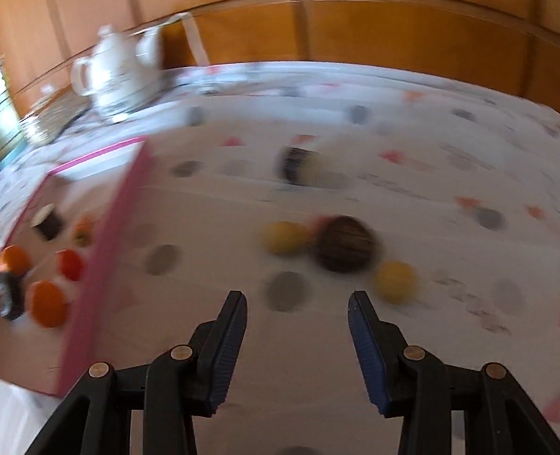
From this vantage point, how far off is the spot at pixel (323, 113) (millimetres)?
337mm.
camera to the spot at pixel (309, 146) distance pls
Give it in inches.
11.9in.
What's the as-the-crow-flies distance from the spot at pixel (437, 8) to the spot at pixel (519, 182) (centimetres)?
28.7cm.
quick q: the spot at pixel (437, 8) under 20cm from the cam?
No.
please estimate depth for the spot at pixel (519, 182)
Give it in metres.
0.229m.
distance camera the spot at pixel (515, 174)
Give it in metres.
0.235m.
